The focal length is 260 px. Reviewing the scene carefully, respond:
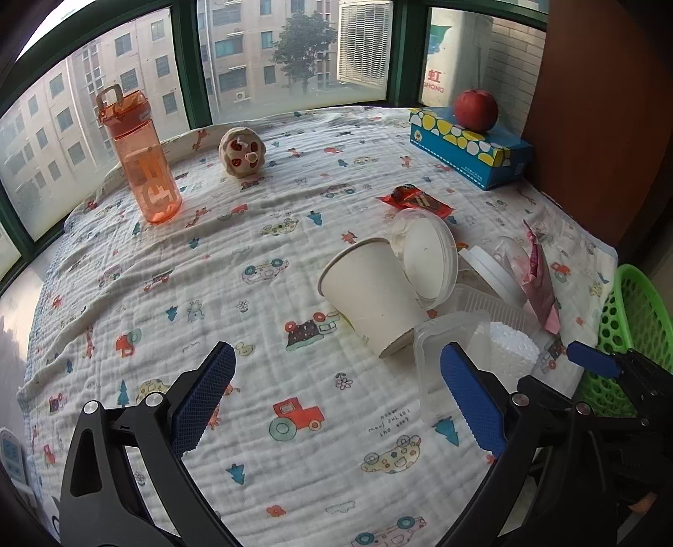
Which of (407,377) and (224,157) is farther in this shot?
(224,157)

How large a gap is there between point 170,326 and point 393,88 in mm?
869

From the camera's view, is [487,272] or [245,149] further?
[245,149]

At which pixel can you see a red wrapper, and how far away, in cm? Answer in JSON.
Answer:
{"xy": [414, 200], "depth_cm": 31.7}

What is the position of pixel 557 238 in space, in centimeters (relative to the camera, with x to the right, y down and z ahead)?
(36.7, -5.7, 31.8)

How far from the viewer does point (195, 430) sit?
6.9cm

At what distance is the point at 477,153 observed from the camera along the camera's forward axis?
363mm

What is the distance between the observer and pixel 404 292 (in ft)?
0.65

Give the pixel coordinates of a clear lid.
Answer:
[430, 257]

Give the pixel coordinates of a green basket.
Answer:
(630,319)

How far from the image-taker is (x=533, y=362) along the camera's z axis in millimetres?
134

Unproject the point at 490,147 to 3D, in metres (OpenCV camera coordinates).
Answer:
(0.247, -0.204, 0.335)

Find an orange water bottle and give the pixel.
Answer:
(141,155)

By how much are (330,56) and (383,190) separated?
1.646 feet

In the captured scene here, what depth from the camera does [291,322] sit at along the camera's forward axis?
24.0cm

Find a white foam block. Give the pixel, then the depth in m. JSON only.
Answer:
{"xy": [511, 351], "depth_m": 0.147}

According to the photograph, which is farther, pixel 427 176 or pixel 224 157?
pixel 427 176

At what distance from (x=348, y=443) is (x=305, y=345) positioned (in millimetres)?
95

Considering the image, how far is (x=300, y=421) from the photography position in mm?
180

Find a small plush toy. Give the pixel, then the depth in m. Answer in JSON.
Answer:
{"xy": [241, 150], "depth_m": 0.366}

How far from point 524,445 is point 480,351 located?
0.14 meters

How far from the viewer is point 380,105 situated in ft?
2.30

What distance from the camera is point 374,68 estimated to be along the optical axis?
0.62 meters
